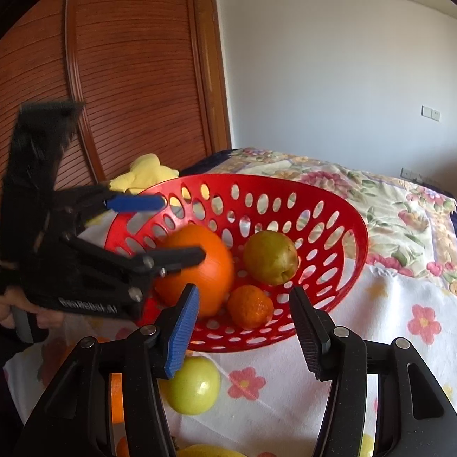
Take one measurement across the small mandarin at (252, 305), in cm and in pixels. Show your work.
Physical size ≈ 3.9 cm
Endpoints: (230, 316), (269, 298)
Size in the image = √((269 − 230)² + (316 − 298)²) = 43 px
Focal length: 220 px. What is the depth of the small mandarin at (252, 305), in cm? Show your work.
Depth = focal length × physical size ÷ size in the image = 220 × 3.9 ÷ 43 = 20.0 cm
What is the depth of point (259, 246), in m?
0.226
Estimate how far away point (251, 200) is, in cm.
29.5
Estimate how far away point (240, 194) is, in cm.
28.9
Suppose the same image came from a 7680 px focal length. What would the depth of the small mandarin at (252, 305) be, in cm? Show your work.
Depth = focal length × physical size ÷ size in the image = 7680 × 3.9 ÷ 43 = 696.6 cm
